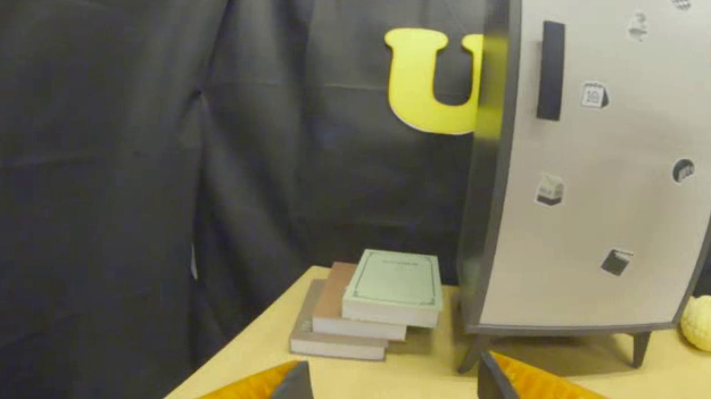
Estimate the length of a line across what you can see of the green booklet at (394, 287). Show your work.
Real span ≈ 17.9 cm
Endpoints: (350, 283), (441, 293)
Span in pixels = √((441 − 350)² + (293 − 283)²) = 92 px
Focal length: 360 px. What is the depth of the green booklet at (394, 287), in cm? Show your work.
Depth = focal length × real span ÷ span in pixels = 360 × 17.9 ÷ 92 = 70.0 cm
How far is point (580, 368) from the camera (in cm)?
55.3
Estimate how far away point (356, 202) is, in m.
0.973
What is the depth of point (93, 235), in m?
0.594
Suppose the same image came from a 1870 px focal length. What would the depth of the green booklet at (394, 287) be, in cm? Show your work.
Depth = focal length × real span ÷ span in pixels = 1870 × 17.9 ÷ 92 = 363.8 cm
